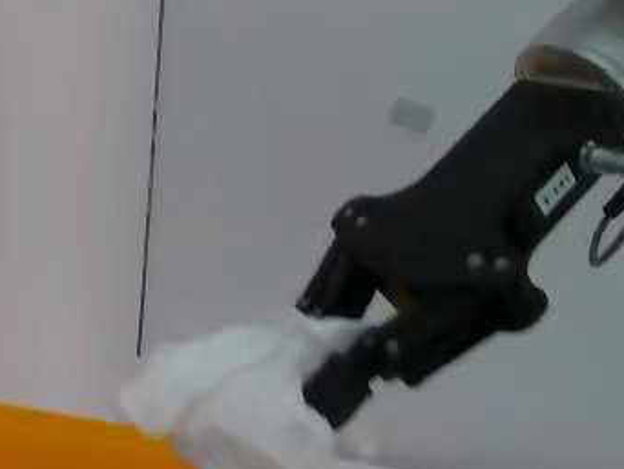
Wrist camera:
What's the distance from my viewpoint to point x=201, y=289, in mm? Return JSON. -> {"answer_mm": 830}
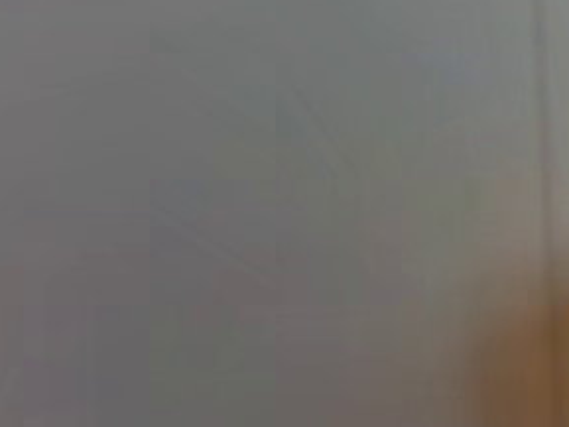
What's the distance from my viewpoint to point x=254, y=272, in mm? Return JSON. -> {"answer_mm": 392}
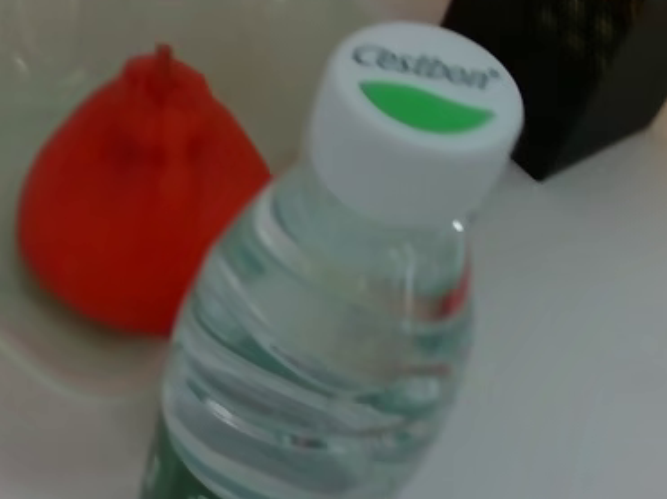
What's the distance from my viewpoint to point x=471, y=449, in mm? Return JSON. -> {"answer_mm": 340}
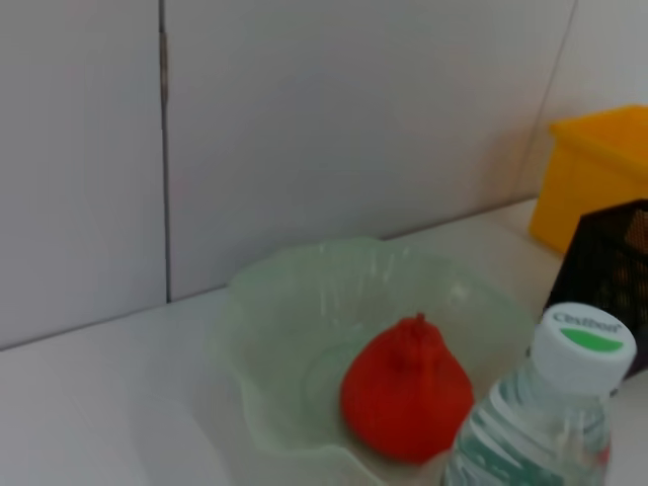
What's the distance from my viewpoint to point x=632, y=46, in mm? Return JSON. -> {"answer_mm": 620}
